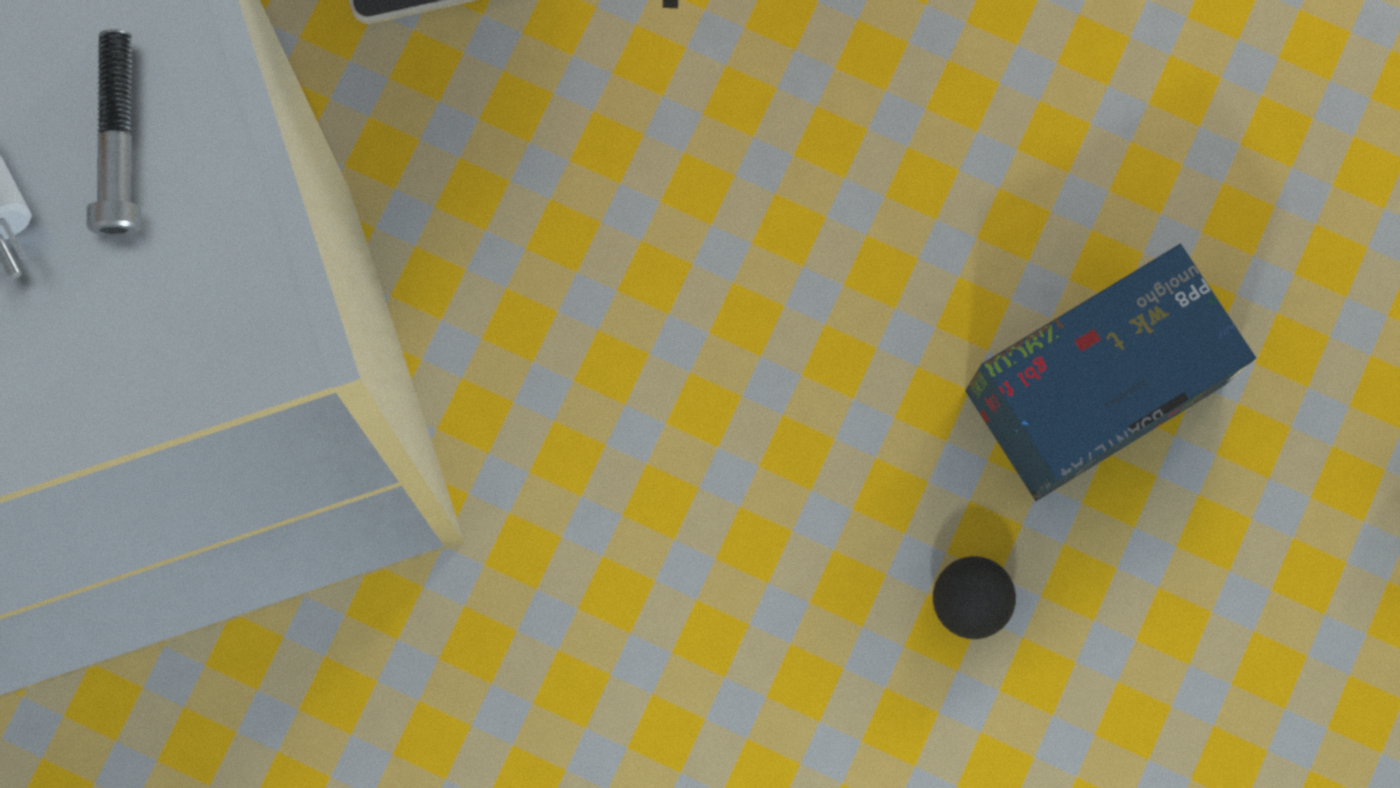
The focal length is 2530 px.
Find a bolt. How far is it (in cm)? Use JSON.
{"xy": [114, 140], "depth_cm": 88.1}
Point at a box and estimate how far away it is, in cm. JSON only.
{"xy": [1108, 371], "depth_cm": 126.9}
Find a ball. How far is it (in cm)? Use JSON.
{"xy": [974, 597], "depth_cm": 128.0}
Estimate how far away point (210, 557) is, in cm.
131.2
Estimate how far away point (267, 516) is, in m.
1.09
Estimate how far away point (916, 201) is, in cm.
136.2
